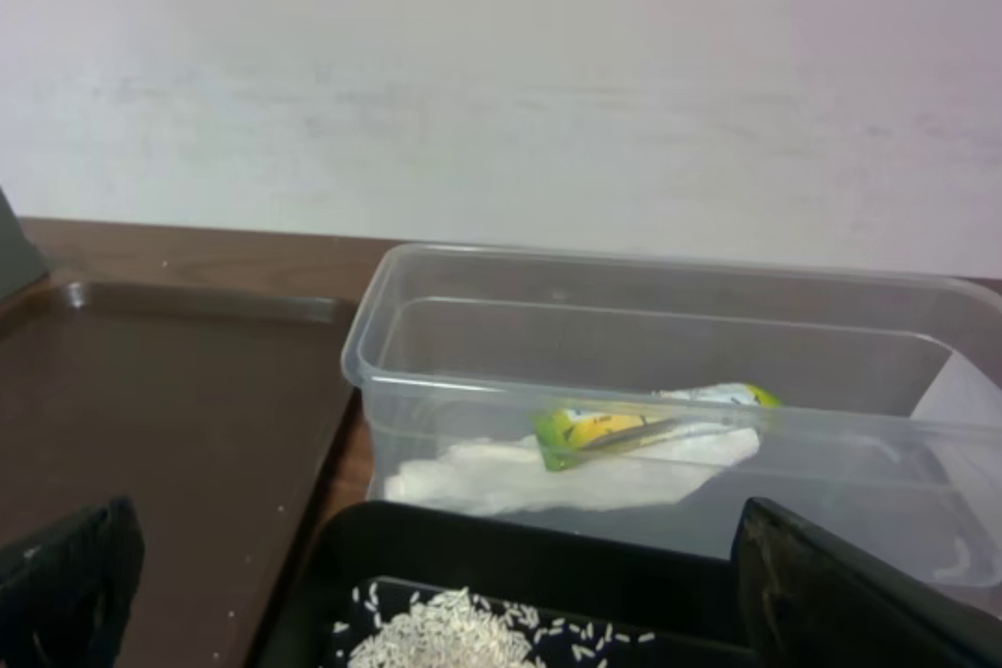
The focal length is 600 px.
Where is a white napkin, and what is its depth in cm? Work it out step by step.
Location: (490, 479)
Opposite edges: (386, 481), (734, 465)
Span in pixels = √((734 − 386)² + (481 − 465)²) = 348 px
True span ≈ 16.1 cm
Depth = focal length × true span ÷ span in pixels = 600 × 16.1 ÷ 348 = 27.8 cm
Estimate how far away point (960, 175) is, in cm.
50.8
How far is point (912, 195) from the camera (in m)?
0.523
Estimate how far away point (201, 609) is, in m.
0.263
